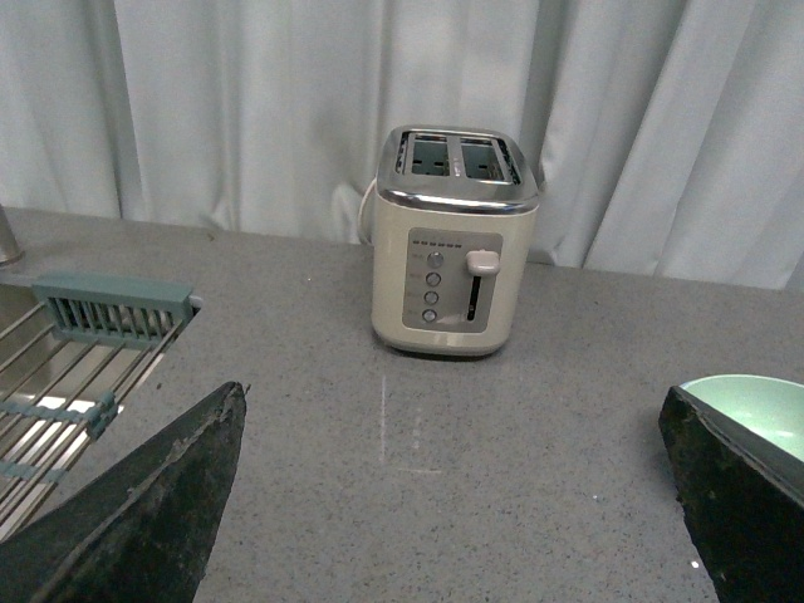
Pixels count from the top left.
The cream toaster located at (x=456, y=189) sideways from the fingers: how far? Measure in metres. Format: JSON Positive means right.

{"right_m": 0.039}

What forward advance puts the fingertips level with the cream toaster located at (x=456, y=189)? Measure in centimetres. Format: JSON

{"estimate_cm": 35.9}

